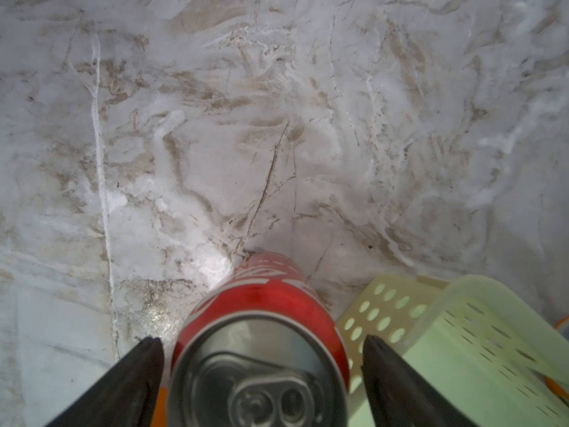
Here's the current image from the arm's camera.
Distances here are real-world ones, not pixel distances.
Find the distance between the spot at (93, 280) and the spot at (139, 49). 7.1 inches.
Say whether the spot at (355, 216) is located less than 10 inches from the camera that shot this. Reply YES or NO. YES.
How much extra depth does the spot at (41, 370) have over the spot at (386, 336)? 2.0 inches.
Depth reading at the spot at (93, 280)? 7.0 inches.
Depth ordering question: the spot at (501, 355) in front of the spot at (139, 49) relative to the camera? Reply YES or NO. YES.
